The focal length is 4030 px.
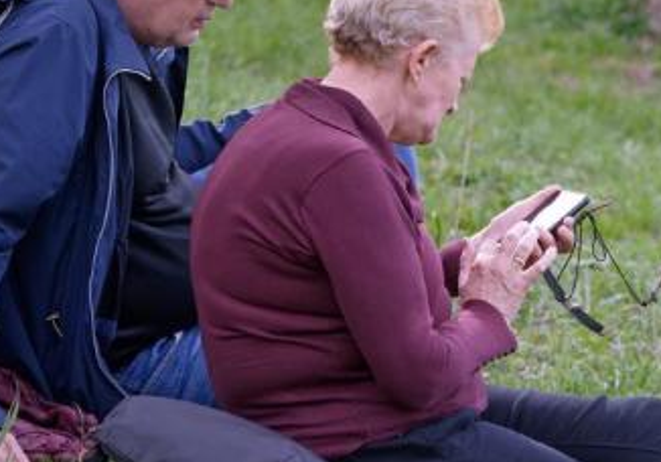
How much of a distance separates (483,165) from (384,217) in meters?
7.94

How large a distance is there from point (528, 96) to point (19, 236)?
38.4 feet

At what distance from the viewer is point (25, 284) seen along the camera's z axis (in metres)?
8.29

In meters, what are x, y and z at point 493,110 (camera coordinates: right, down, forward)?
(0.74, -0.55, 18.36)

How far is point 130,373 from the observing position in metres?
8.73

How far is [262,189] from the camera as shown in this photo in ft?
24.8

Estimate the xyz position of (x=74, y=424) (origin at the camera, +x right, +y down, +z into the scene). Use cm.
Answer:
(-53, 40, 839)

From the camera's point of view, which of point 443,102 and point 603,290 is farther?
point 603,290

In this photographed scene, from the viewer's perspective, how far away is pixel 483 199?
1441 cm

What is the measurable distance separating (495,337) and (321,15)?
13785 millimetres

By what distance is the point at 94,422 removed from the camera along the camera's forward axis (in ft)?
27.9

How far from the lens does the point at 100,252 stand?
8.16 meters

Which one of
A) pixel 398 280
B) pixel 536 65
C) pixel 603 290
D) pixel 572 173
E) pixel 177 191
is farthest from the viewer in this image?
pixel 536 65

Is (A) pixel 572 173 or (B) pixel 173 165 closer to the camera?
(B) pixel 173 165

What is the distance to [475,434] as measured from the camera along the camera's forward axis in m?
7.87

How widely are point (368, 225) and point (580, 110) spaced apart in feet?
39.5

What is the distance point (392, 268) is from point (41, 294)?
1.10 meters

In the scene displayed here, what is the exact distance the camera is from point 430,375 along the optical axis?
7536 mm

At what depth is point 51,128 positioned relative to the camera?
26.0 feet

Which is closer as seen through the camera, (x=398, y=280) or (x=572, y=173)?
(x=398, y=280)

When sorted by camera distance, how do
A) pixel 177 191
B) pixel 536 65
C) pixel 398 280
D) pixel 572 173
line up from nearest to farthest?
pixel 398 280, pixel 177 191, pixel 572 173, pixel 536 65

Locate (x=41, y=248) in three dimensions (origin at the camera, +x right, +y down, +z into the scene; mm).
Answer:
(-588, 35, 8214)

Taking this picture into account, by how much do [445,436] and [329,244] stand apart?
0.56 meters
